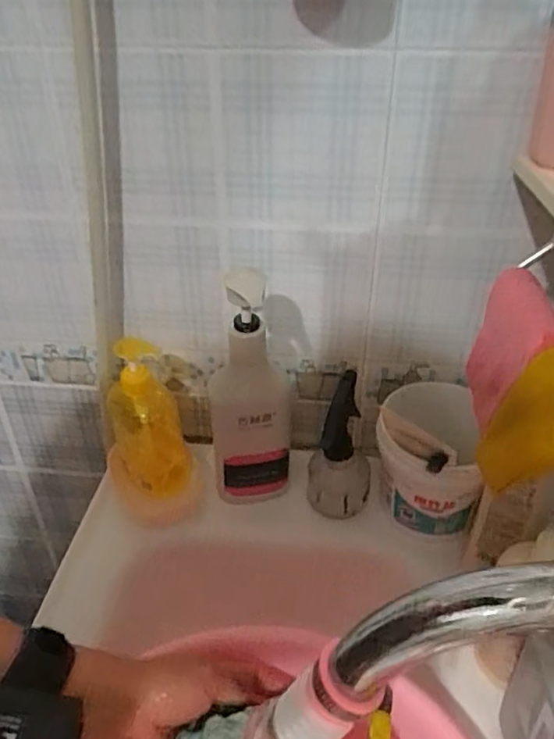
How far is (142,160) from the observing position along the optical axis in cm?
54.4

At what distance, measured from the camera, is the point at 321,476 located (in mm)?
620

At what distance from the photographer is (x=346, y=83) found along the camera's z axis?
1.568 feet

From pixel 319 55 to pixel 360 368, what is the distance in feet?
1.022

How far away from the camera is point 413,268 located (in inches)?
22.25

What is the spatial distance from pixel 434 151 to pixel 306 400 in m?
0.303

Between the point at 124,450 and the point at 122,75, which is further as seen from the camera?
the point at 124,450

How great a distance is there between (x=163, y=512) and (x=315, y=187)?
39.0cm

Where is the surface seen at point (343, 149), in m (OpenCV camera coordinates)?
(0.059, -0.196, 0.512)

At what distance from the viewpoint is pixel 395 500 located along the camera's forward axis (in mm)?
600

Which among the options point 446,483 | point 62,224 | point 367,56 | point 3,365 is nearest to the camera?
point 367,56

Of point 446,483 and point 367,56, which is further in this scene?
point 446,483

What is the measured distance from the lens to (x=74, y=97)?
1.701ft

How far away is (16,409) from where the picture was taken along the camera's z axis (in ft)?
2.435

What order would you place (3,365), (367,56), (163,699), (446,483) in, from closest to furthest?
(163,699), (367,56), (446,483), (3,365)

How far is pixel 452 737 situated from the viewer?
16.45 inches

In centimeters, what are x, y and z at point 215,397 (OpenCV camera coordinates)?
(-6.1, 2.7, 56.9)

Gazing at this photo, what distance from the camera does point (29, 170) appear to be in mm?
565

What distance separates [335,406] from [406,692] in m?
0.256

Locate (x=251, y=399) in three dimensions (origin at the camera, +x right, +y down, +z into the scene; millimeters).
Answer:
(-25, 29, 563)

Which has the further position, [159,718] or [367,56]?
[367,56]

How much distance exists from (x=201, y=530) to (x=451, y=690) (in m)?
0.297

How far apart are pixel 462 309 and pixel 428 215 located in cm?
10.2
